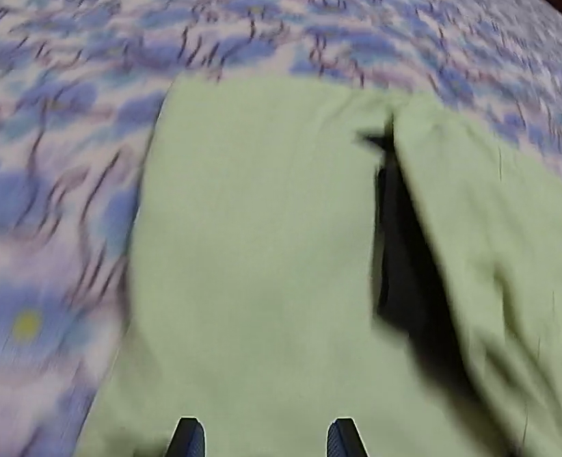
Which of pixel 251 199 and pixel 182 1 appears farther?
pixel 182 1

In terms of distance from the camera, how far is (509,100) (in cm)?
41.5

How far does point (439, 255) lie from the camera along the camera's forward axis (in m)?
0.213

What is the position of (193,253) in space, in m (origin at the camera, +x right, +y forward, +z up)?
(-0.037, 0.177, -0.010)

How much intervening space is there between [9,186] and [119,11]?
22.6 centimetres

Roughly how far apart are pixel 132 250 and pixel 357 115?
0.547 ft

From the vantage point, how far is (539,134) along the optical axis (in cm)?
40.1

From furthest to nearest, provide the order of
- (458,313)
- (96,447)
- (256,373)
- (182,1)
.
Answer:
(182,1) → (458,313) → (256,373) → (96,447)

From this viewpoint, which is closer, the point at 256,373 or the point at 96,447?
the point at 96,447

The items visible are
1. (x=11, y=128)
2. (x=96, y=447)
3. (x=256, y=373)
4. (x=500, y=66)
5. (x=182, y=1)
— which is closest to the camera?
(x=96, y=447)

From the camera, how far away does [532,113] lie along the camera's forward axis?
1.380ft

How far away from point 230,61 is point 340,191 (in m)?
0.166

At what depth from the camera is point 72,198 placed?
0.216m

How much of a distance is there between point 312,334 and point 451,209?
0.125 m

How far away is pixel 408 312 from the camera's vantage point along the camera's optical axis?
0.197m

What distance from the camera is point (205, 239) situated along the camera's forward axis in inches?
7.19

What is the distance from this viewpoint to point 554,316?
0.213m

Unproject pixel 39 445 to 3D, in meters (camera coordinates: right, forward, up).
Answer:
(-0.104, 0.140, -0.087)

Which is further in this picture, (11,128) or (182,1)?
(182,1)

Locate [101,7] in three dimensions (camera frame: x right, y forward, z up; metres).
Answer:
(-0.166, 0.346, 0.226)

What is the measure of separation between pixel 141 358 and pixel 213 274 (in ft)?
0.152

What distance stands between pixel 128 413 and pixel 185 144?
136 millimetres

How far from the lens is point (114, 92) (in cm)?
27.6
